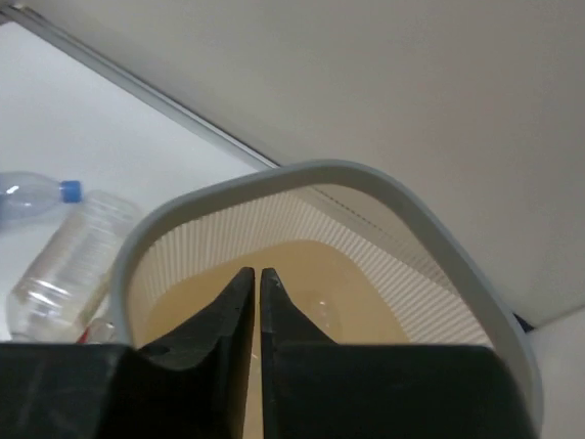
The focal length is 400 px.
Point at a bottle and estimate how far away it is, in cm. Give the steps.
Pixel: (5, 196)
Opposite edges: (7, 173), (9, 220)
Apparent span = √((9 - 7)² + (220 - 173)²) = 47 px
Real span ≈ 6.9 cm
Distance = focal length · real span / apparent span = 400 · 6.9 / 47 = 58.7 cm
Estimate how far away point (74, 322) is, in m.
0.504
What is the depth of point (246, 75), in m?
0.647
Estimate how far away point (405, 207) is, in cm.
33.0
